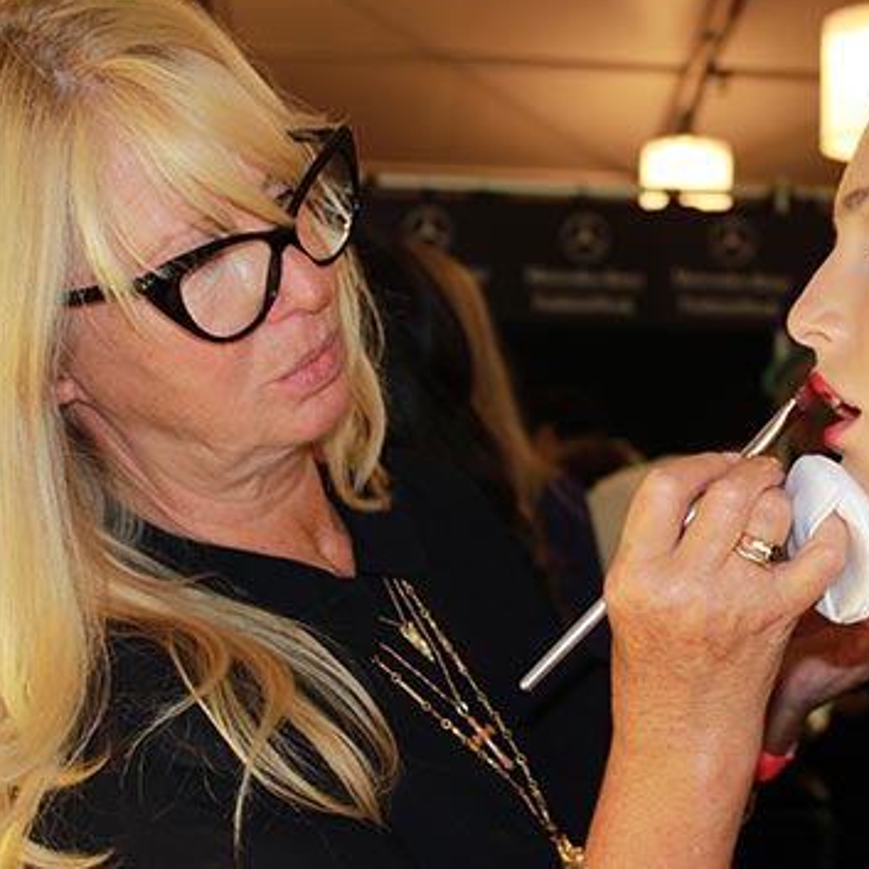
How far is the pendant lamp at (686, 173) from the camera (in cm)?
576.6
